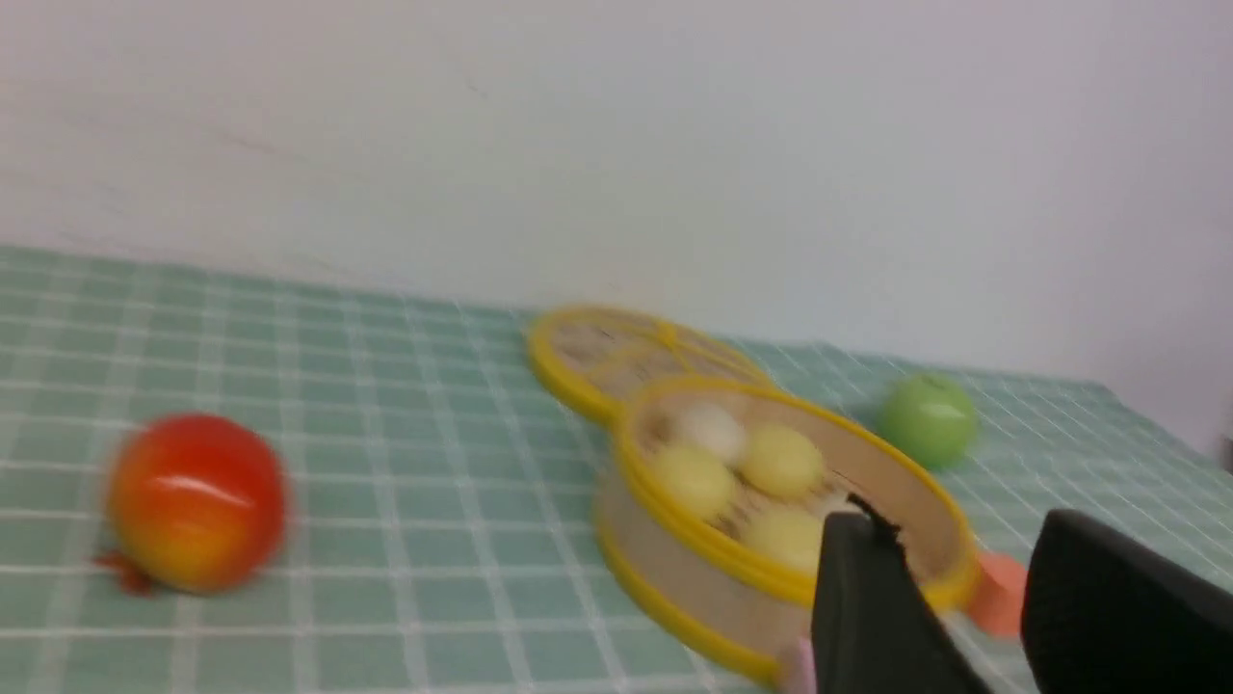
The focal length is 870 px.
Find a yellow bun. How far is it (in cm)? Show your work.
Location: (781, 466)
Opposite edges: (745, 450), (825, 474)
Size in the image = sqrt((825 - 745)^2 + (474 - 450)^2) = 84 px
Real size ≈ 5.7 cm
Distance from the camera = focal length * real size / size in the image = 870 * 5.7 / 84 = 59.0 cm
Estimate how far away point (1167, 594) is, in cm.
9.5
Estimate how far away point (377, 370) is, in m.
0.63
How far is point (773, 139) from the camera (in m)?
0.81
